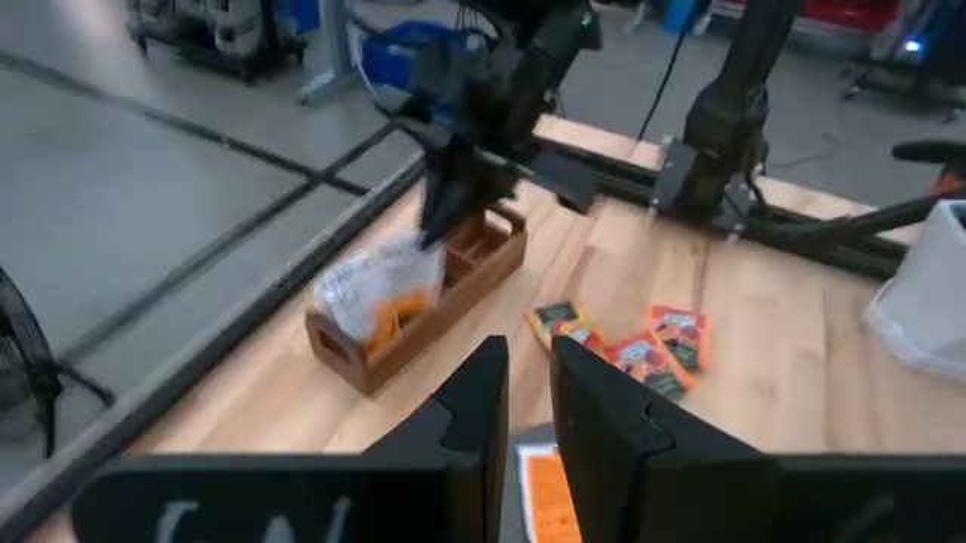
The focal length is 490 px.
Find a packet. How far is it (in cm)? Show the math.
Pixel: (639, 353)
Edges: (625, 340), (675, 398)
Size in the image = sqrt((675 - 625)^2 + (398 - 340)^2) = 77 px
Real size: about 7.3 cm
Depth = focal length * real size / size in the image = 490 * 7.3 / 77 = 46.5 cm
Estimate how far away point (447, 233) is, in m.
0.36
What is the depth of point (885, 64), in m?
3.21
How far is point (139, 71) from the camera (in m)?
2.80
